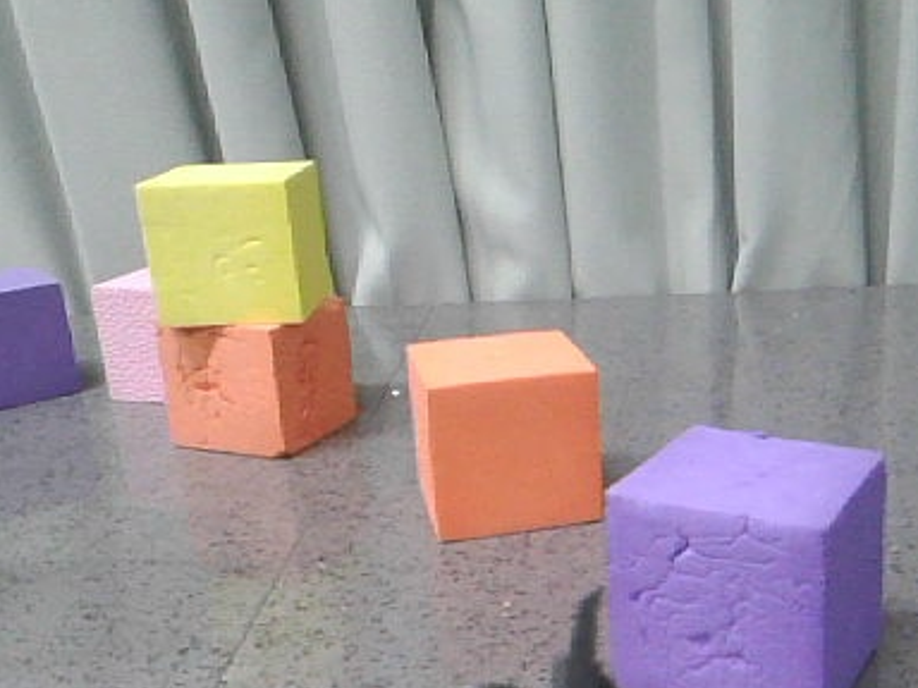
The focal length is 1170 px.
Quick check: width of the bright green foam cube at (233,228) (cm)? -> Around 7.5 cm.
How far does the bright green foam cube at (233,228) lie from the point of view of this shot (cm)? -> Around 48.4 cm.
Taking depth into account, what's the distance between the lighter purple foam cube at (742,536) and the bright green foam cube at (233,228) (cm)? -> Around 28.5 cm.
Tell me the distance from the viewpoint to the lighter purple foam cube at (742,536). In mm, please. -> Around 288 mm.
